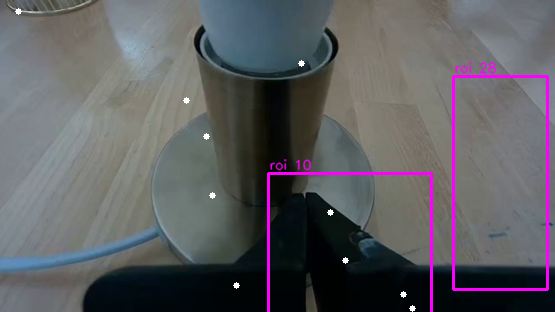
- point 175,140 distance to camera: 14.5 centimetres
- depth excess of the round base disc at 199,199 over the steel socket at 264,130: 3.4 centimetres
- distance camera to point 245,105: 8.4 centimetres
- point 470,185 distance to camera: 14.9 centimetres
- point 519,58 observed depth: 23.6 centimetres
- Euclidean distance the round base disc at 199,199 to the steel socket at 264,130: 5.4 centimetres
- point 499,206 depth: 14.1 centimetres
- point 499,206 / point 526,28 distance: 23.8 centimetres
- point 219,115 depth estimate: 9.2 centimetres
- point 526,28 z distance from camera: 27.2 centimetres
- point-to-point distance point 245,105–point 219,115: 1.3 centimetres
